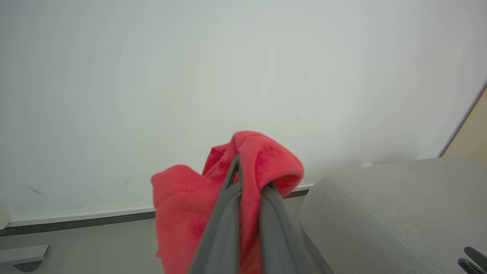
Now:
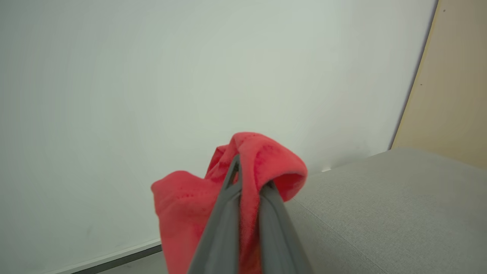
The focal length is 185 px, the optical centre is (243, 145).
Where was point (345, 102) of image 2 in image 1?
[406, 94]
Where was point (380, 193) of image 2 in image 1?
[440, 199]
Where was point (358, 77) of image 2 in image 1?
[428, 67]
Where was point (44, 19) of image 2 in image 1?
out of view
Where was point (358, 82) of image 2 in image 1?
[427, 73]
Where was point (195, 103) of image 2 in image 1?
[248, 67]
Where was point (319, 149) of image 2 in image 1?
[365, 142]
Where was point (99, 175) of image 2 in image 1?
[143, 127]
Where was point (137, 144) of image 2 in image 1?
[184, 101]
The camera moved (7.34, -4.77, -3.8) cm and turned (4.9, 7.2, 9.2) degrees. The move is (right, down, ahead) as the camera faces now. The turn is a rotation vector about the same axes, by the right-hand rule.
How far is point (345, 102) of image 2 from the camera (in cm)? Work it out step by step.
Same point in image 1: (406, 94)
Lens distortion: too large to triangulate
Depth by eye: about 106.9 cm
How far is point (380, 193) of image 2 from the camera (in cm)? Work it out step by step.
Same point in image 1: (440, 199)
Lens distortion: too large to triangulate
Depth by eye: about 61.4 cm
